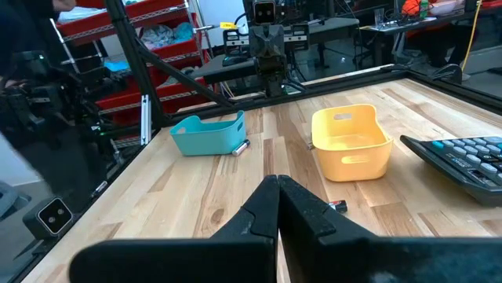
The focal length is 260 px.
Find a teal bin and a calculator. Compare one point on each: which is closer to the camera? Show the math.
Teal bin: pixel (202, 138), depth: about 50.9 cm
Calculator: pixel (466, 158), depth: about 30.4 cm
Depths: 30.4 < 50.9
Closer: calculator
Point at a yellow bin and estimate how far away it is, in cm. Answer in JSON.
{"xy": [347, 126], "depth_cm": 45.2}
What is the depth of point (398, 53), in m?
2.698
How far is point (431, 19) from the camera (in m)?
2.453
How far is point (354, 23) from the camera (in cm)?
120.3
